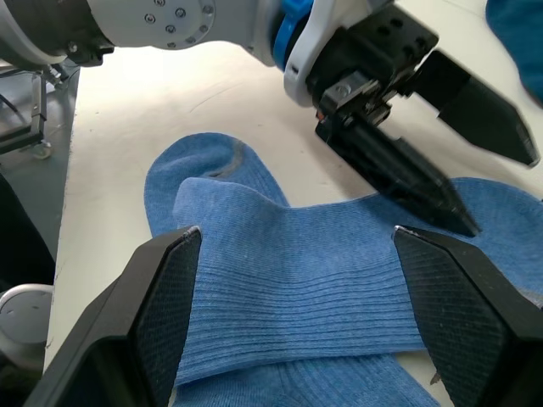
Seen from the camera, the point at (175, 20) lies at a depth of 16.8 centimeters.
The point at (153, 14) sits 16.8 centimeters from the camera.
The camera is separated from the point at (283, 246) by 16.5 centimeters.
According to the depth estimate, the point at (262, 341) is 13.3 centimeters from the camera.
